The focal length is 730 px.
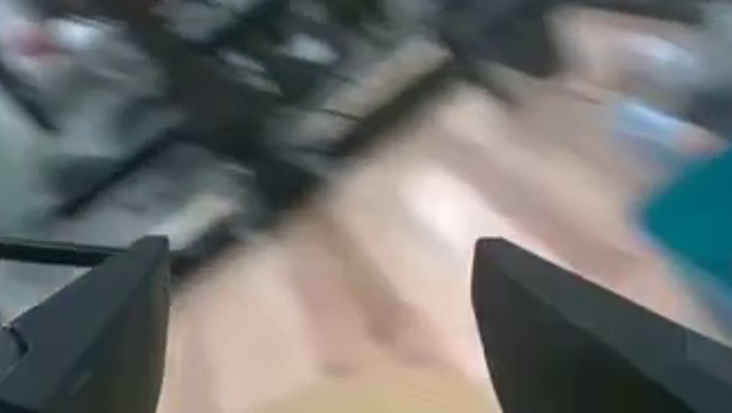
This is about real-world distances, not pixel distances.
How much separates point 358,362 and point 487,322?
1.395 feet

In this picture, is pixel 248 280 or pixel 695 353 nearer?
pixel 695 353

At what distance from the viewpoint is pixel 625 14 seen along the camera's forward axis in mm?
702

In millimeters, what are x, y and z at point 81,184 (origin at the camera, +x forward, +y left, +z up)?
(1178, 481, 36)

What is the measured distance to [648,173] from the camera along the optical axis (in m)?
0.512

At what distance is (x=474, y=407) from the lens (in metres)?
0.433

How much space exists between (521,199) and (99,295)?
508mm

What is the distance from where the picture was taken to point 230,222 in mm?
785

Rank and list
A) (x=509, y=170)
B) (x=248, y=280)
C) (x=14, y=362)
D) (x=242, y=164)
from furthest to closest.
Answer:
1. (x=242, y=164)
2. (x=248, y=280)
3. (x=509, y=170)
4. (x=14, y=362)

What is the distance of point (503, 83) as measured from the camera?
695 millimetres

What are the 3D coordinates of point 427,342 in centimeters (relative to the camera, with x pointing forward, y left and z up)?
(49.7, -3.8, -8.8)

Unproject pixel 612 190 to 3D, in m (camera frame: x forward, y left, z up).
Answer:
(0.517, -0.162, 0.012)

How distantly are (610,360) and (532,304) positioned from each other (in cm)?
1.5

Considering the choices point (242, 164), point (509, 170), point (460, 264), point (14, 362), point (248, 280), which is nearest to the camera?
point (14, 362)

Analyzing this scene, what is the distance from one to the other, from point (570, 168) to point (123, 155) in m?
0.844

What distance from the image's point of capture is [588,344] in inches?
3.24

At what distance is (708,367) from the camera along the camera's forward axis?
7.4 cm

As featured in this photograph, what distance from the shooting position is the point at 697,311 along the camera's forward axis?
0.407 metres

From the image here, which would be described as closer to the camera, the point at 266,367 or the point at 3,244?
the point at 266,367

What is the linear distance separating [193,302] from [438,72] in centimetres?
35.9

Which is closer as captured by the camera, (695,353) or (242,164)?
(695,353)

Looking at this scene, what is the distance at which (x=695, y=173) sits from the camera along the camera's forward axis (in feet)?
1.275

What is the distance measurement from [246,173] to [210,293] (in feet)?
0.444
